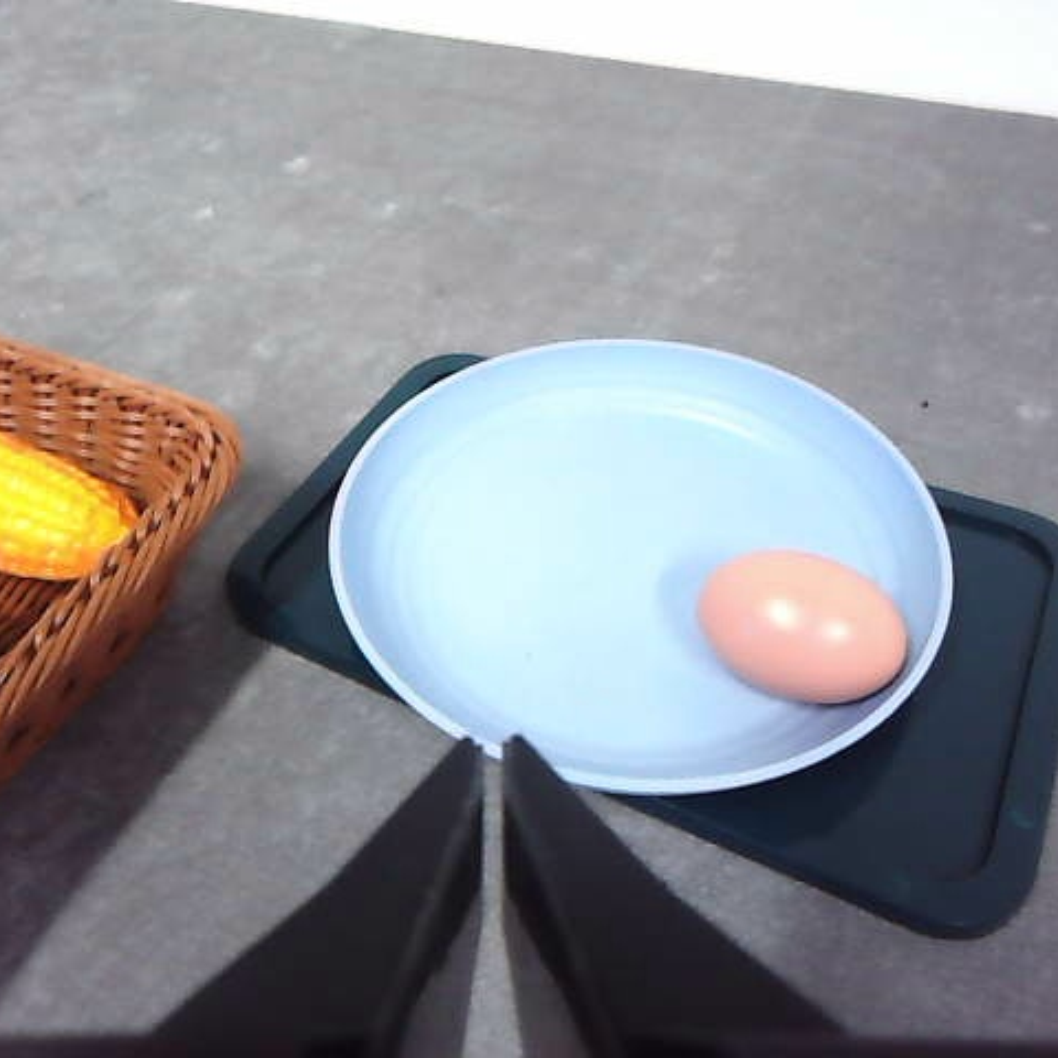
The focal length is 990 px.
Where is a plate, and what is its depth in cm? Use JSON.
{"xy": [536, 549], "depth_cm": 35.0}
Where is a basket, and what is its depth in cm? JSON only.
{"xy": [95, 596], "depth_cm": 28.0}
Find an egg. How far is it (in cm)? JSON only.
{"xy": [801, 624], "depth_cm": 28.1}
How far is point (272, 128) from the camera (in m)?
0.62
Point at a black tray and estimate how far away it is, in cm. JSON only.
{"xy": [1001, 772], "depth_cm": 28.9}
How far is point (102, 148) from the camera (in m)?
0.61
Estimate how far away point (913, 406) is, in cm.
40.8
